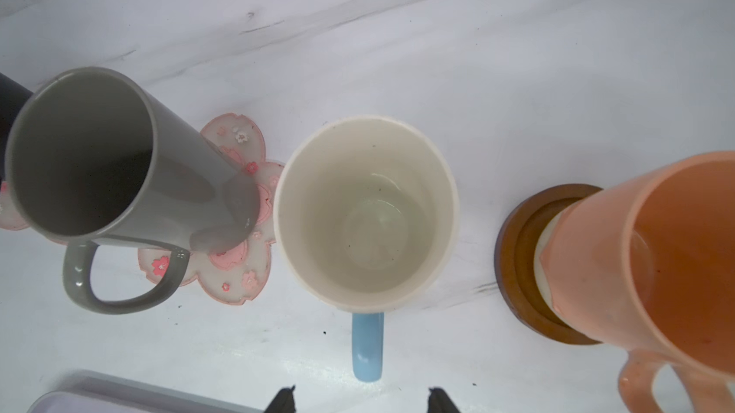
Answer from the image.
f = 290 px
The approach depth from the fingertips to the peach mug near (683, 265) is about 9cm.
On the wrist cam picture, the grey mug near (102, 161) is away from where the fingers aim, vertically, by 5cm up.
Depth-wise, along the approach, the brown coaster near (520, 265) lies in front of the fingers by 12cm.
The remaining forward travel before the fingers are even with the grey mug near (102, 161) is 11cm.
